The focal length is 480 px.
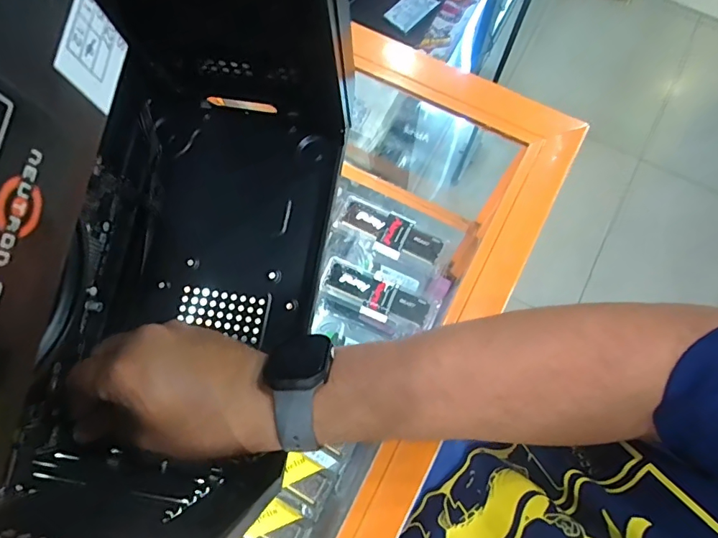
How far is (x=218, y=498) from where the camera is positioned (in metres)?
0.314

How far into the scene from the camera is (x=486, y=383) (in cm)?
25.9

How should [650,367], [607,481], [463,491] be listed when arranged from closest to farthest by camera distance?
[650,367] < [607,481] < [463,491]

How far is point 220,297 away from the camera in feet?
1.142

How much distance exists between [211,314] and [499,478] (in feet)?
0.735

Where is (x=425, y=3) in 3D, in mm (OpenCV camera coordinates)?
(119, -473, 848)

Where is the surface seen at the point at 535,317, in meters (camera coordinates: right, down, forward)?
(0.102, 0.028, 0.275)

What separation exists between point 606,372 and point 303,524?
16.99 inches

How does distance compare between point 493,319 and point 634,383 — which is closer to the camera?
point 634,383

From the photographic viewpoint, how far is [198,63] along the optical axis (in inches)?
12.43

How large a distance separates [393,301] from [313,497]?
247 millimetres

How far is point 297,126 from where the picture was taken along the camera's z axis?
14.74 inches

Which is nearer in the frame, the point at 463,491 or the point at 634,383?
the point at 634,383

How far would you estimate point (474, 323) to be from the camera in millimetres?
284

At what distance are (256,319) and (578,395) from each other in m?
0.214

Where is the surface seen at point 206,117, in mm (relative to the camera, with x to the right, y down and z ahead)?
(-121, -121, 381)

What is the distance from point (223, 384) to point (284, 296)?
8.9cm

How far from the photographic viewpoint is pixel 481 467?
12.90 inches

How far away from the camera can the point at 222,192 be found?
354 mm

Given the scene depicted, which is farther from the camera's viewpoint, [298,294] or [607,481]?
[298,294]

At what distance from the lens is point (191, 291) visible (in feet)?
1.148

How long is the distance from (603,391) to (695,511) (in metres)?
0.062

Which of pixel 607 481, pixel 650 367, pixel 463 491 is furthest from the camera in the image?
pixel 463 491
